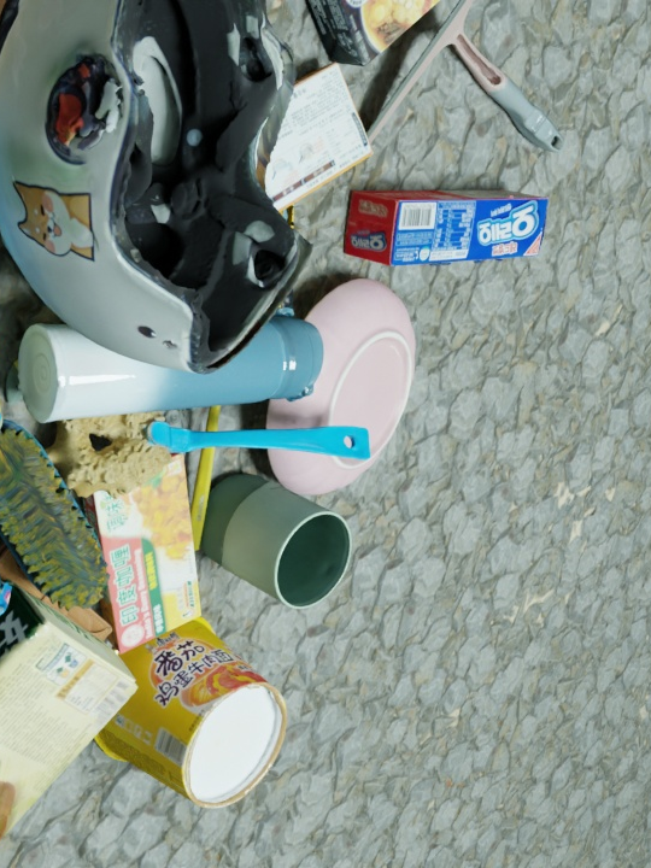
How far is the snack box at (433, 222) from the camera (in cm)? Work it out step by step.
Edges: (345, 226), (545, 226)
True size across the line of sight ≈ 17.3 cm
Apparent size = 545 - 345 = 200 px
Focal length ≈ 1110 px
Depth = focal length × true size / apparent size = 1110 × 17.3 / 200 = 96.0 cm
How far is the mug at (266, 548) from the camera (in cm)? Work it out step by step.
Edges: (208, 497), (346, 570)
True size across the line of sight ≈ 12.8 cm
Apparent size = √((346 - 208)² + (570 - 497)²) = 156 px
Depth = focal length × true size / apparent size = 1110 × 12.8 / 156 = 91.1 cm
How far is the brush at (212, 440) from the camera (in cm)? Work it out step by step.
Edges: (54, 461), (369, 432)
True size across the line of sight ≈ 23.0 cm
Apparent size = √((369 - 54)² + (461 - 432)²) = 316 px
Depth = focal length × true size / apparent size = 1110 × 23.0 / 316 = 80.8 cm
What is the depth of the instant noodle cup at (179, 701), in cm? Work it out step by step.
Edges: (120, 654), (281, 745)
True size across the line of sight ≈ 15.0 cm
Apparent size = √((281 - 120)² + (745 - 654)²) = 185 px
Depth = focal length × true size / apparent size = 1110 × 15.0 / 185 = 90.0 cm
